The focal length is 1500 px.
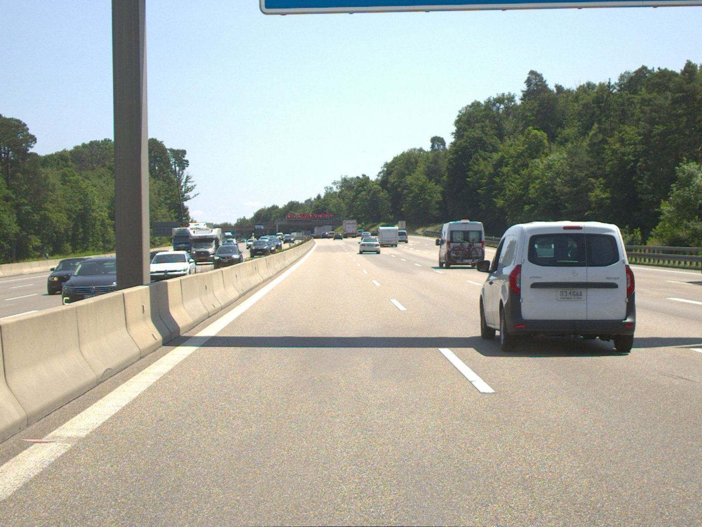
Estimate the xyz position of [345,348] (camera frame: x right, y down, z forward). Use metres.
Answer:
(-0.08, 1.15, 20.38)

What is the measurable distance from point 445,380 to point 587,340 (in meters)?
3.84

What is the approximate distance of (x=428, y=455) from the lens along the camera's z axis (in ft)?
34.8

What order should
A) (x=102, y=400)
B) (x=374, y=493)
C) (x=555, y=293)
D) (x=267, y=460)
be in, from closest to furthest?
(x=374, y=493)
(x=267, y=460)
(x=102, y=400)
(x=555, y=293)

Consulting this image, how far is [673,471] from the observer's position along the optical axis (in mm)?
9972

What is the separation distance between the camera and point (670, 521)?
8.10m

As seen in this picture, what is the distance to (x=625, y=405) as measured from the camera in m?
13.8

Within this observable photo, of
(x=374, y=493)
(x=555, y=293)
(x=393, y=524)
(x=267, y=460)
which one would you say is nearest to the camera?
(x=393, y=524)

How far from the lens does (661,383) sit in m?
15.9

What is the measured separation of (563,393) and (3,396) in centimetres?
591

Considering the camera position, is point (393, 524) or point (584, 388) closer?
point (393, 524)

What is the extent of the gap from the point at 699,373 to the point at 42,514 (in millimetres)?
10503

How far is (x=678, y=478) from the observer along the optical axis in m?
9.59

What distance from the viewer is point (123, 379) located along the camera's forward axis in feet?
52.4

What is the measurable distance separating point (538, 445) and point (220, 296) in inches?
789

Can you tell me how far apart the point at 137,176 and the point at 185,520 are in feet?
56.0

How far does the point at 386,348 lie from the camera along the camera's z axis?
2041cm

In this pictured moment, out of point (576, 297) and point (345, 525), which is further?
point (576, 297)

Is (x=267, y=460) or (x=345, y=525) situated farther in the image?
(x=267, y=460)

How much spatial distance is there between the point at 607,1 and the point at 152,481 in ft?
55.6

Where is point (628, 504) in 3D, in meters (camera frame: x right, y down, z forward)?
(1.60, 1.38, 8.66)

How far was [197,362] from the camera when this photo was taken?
1832 cm

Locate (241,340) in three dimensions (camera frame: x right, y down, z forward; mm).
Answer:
(-1605, 1118, 22074)
